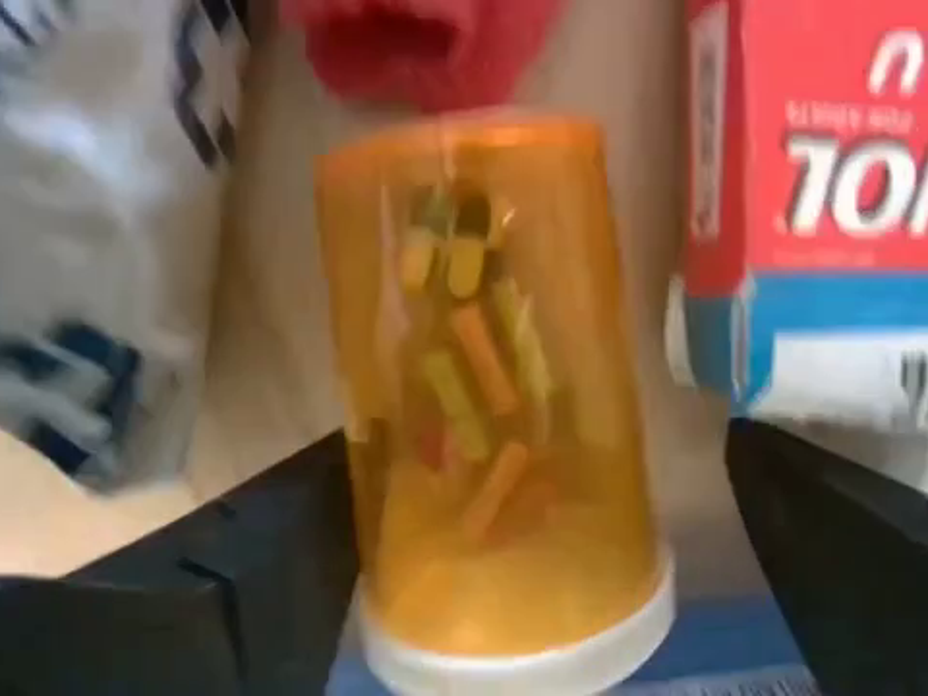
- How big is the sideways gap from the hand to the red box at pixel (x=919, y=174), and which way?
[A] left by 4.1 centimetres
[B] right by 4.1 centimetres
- [B]
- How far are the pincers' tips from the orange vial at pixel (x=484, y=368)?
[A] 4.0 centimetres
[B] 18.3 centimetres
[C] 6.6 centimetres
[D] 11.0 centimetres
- [A]
